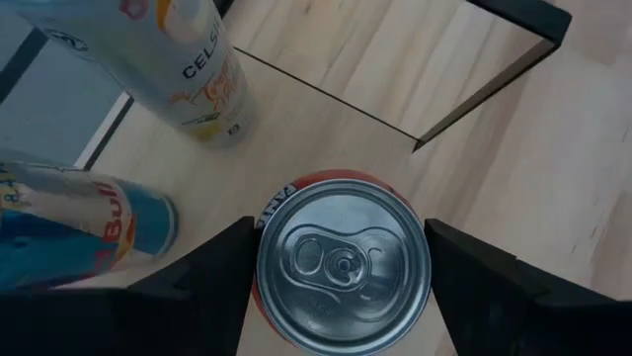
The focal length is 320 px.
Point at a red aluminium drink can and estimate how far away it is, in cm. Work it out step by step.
Pixel: (341, 290)
Opposite edges: (258, 257), (429, 268)
Apparent size = sqrt((429 - 258)**2 + (268 - 257)**2) = 171 px
Physical size ~ 5.0 cm
Distance from the camera = focal length * physical size / apparent size = 320 * 5.0 / 171 = 9.4 cm
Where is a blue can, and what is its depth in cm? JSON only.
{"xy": [89, 225], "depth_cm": 11.8}
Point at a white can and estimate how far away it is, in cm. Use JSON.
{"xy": [156, 41], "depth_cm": 10.9}
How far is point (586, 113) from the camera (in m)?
0.27
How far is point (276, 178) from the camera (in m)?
0.21
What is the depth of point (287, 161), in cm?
21.4
